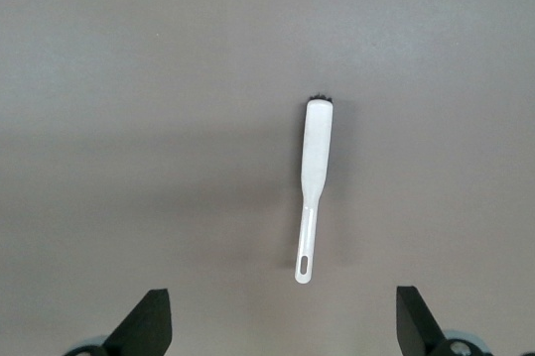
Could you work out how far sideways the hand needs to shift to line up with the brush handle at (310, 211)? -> I'd say 1.6 cm right.
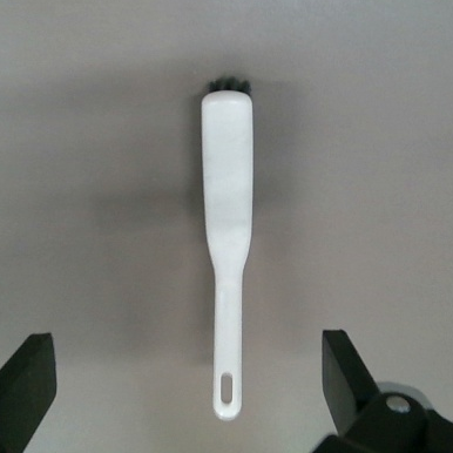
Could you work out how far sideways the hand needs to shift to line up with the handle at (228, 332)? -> I'd say 2.1 cm right.
